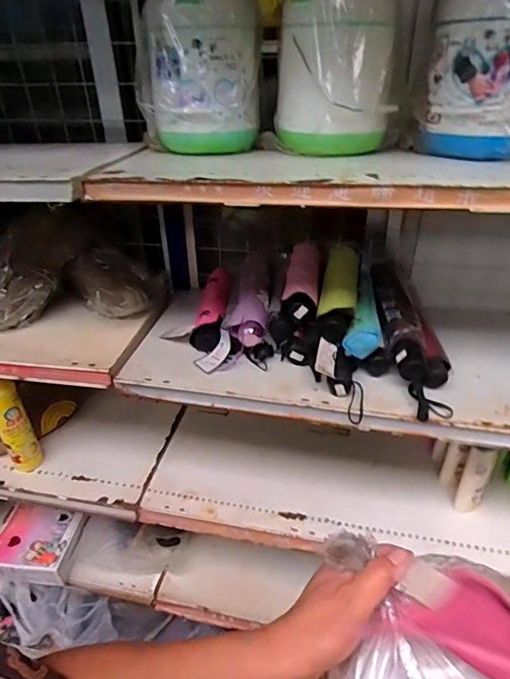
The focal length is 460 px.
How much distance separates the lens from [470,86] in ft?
1.935

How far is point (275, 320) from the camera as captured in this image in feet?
2.461

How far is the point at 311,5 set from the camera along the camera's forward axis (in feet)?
1.900

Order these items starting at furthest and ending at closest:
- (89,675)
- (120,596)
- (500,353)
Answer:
(120,596) > (500,353) > (89,675)

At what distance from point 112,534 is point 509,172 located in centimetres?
100.8

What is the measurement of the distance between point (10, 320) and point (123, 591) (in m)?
0.631

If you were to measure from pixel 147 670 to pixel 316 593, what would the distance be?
134 mm

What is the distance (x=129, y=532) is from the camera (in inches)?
40.55

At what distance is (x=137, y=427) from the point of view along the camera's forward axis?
1.095 m

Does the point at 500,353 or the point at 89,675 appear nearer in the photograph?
the point at 89,675

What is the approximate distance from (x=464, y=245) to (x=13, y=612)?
135.5 centimetres

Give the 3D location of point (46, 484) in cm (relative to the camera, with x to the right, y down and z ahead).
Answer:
(-41.7, 29.1, 92.2)

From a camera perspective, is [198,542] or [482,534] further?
[198,542]

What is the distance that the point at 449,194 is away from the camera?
51.2 cm

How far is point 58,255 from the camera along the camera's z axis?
85.9cm

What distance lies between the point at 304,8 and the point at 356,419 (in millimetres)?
546

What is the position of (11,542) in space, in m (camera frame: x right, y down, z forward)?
(-0.534, 0.447, 1.013)

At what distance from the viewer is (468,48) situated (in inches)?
22.69

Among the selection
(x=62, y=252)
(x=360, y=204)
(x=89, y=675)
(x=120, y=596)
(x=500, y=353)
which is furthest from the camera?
(x=120, y=596)

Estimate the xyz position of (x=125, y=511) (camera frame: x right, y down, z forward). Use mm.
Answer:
(-241, 320, 858)

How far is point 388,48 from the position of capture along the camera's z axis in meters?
0.592

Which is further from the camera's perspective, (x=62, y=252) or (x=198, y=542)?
(x=198, y=542)

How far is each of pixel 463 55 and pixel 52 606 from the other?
1.378m
